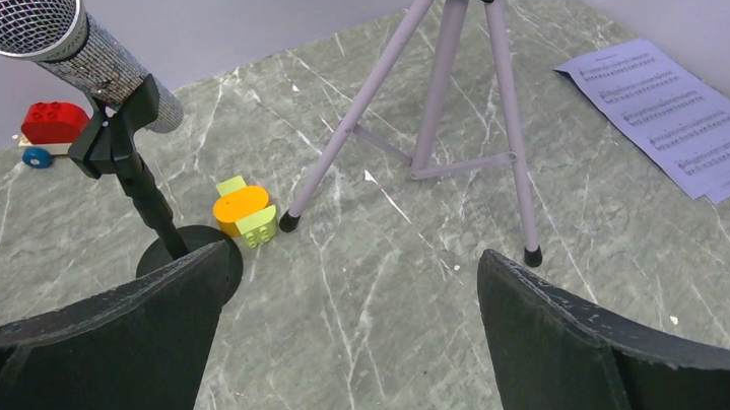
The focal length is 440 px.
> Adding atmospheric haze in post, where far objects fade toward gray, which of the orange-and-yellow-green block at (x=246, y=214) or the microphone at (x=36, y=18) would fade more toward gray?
the orange-and-yellow-green block
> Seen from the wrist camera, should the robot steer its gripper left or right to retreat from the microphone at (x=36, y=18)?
right
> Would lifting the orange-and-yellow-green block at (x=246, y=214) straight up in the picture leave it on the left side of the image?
yes
